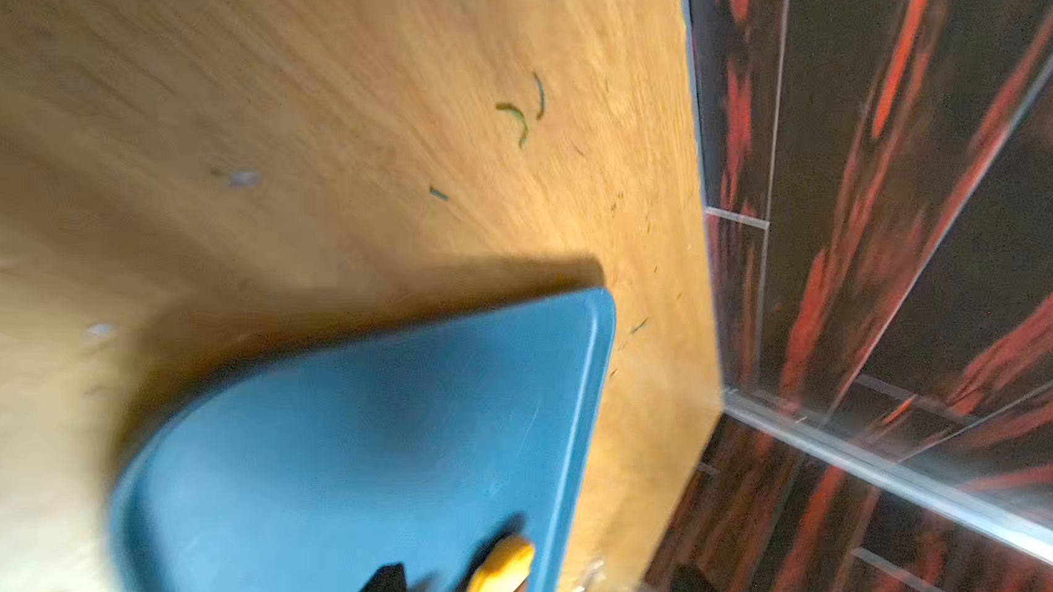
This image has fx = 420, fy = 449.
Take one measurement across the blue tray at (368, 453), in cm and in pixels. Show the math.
Actual size ≈ 22.2 cm
Edges: (126, 589), (596, 414)
Size in pixels = √((596 − 126)² + (589 − 414)²) = 502 px
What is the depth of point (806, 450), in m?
0.741
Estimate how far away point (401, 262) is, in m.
0.134
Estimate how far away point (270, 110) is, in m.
0.093
